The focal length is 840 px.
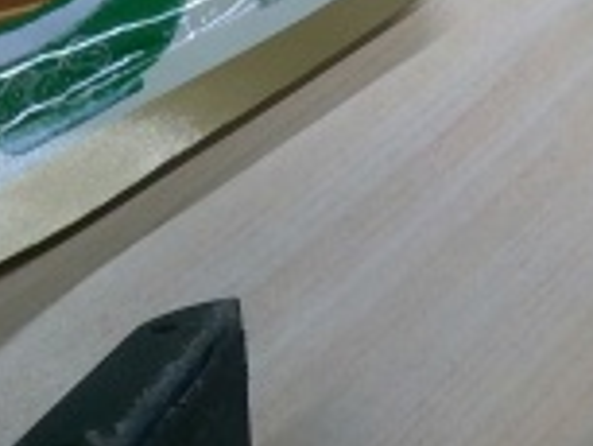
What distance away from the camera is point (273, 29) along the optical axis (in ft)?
0.473

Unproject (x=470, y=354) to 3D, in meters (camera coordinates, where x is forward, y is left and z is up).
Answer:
(0.123, -0.026, -0.020)

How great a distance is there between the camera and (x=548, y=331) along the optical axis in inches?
4.90

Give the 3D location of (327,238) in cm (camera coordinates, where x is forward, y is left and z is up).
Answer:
(13.3, -0.5, -0.3)

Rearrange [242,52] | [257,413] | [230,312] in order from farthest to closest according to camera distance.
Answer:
1. [242,52]
2. [257,413]
3. [230,312]

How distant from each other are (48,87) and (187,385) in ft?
0.223

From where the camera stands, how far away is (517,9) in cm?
15.5

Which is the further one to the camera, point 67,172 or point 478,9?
point 478,9

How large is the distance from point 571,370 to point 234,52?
7.3 centimetres

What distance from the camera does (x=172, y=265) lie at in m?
0.131

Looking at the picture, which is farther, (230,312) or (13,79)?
(13,79)

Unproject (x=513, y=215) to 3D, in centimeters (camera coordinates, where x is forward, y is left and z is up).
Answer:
(13.4, -3.5, 0.1)

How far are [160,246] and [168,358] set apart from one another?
0.054 m

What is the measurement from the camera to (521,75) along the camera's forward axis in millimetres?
148

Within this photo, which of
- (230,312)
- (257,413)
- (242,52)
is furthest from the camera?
(242,52)

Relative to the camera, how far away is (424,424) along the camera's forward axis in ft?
0.388

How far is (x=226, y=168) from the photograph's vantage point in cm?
13.9

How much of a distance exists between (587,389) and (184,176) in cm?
7.0

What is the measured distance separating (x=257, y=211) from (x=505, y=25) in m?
0.059

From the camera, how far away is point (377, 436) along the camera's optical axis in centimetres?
11.8

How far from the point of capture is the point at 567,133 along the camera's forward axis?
0.142m

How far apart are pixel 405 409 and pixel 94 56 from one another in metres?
0.070

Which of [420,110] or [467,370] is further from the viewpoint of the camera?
[420,110]
